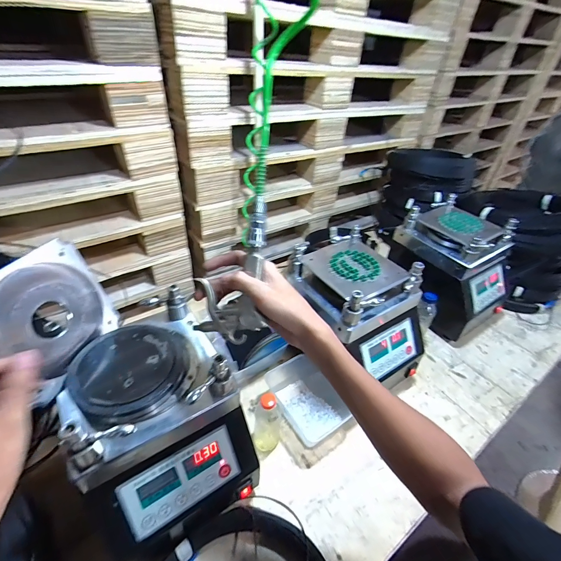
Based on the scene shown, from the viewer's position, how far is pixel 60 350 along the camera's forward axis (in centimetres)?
43.1

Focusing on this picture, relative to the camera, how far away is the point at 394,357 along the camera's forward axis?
2.156 feet

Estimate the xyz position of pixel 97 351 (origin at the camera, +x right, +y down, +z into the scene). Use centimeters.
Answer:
(-27.0, 10.4, 45.6)

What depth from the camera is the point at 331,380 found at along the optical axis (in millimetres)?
371

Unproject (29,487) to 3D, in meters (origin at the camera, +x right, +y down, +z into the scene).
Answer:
(-0.369, 0.304, 0.456)

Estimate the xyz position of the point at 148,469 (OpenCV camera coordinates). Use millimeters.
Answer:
(-175, 251, 411)

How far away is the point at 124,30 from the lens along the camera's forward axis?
62.4 centimetres

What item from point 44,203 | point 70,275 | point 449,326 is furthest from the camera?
point 449,326

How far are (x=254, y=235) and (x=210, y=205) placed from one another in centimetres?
63.4

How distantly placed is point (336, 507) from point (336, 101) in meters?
1.08

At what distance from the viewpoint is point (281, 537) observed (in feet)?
1.61

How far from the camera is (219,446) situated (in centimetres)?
46.4

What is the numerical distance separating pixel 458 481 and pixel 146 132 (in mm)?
865

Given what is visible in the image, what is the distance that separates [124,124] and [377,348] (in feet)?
2.47

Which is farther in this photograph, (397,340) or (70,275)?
(397,340)

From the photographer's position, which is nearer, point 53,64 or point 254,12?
point 53,64

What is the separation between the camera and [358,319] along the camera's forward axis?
1.890ft

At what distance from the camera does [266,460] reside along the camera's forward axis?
23.66 inches

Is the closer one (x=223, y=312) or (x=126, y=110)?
(x=223, y=312)

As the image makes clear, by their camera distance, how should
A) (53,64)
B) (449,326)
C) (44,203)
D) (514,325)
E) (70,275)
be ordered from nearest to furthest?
1. (70,275)
2. (53,64)
3. (44,203)
4. (449,326)
5. (514,325)

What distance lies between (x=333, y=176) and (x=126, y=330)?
99.3 centimetres

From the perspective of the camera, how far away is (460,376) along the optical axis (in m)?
0.79

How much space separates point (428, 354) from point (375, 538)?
1.501 ft
